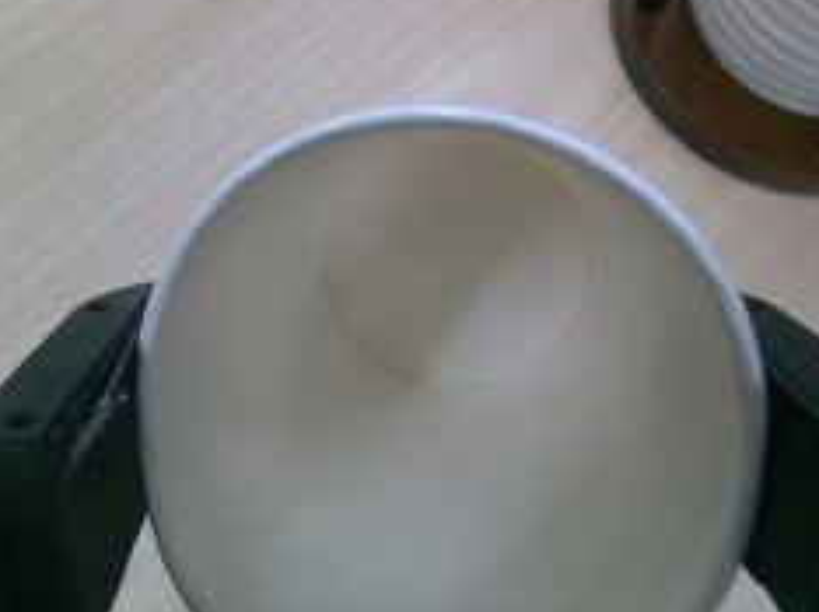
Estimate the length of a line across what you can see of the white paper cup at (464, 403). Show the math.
True size ≈ 6.5 cm
Opposite edges: (141, 403), (761, 403)
Size in pixels = 761 − 141 = 620 px
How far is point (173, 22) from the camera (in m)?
0.216
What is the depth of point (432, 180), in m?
0.118
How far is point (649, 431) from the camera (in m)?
0.093
